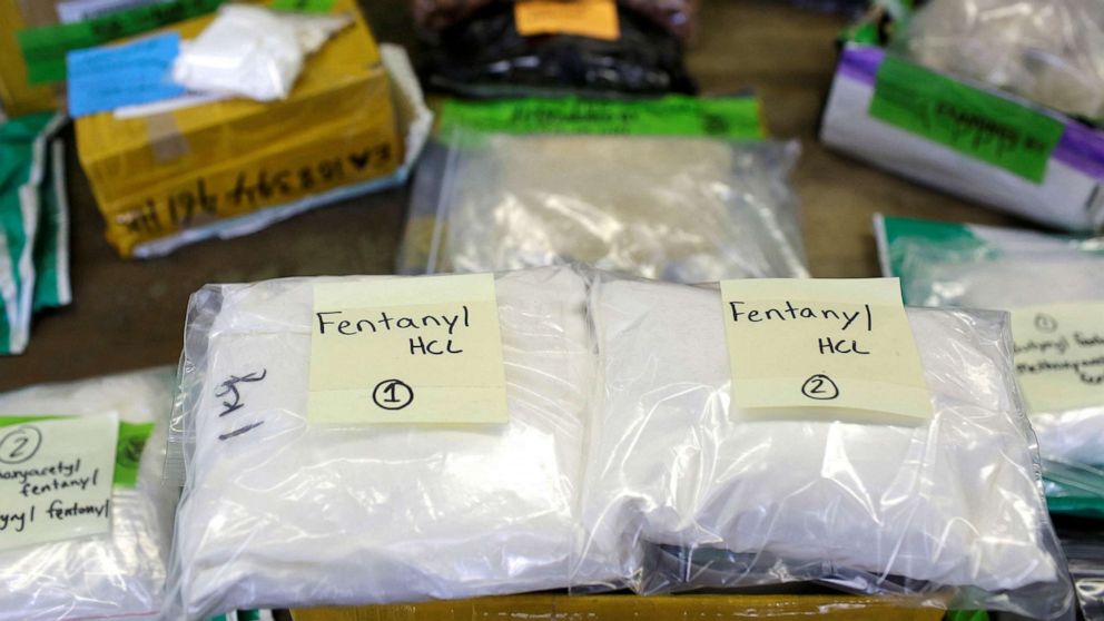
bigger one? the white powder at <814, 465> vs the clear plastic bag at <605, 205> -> the clear plastic bag
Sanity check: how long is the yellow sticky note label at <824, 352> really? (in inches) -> 2.9 inches
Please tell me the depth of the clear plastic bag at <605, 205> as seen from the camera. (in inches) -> 26.9 inches
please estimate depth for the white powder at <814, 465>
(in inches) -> 17.8 inches
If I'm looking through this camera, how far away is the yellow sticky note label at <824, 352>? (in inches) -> 18.6 inches
